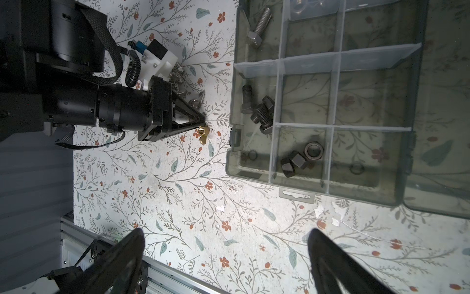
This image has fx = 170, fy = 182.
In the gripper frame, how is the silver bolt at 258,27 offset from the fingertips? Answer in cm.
right 5.2, then up 12.1, then forward 23.5
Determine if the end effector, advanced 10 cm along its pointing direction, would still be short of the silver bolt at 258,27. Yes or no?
Yes.
